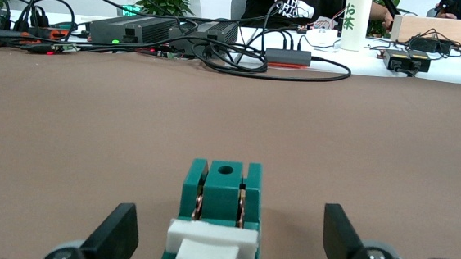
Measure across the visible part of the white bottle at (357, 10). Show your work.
Physical size ≈ 7.1 cm
Edge pixels: (344, 8), (369, 13)
Apparent size = √((369 − 344)² + (13 − 8)²) = 25 px
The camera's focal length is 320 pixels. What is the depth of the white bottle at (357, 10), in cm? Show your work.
Depth = focal length × physical size / apparent size = 320 × 7.1 / 25 = 90.9 cm
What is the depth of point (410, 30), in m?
1.145
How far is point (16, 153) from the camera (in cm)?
27.0
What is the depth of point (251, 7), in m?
1.691
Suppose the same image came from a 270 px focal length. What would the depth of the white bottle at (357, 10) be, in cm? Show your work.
Depth = focal length × physical size / apparent size = 270 × 7.1 / 25 = 76.7 cm
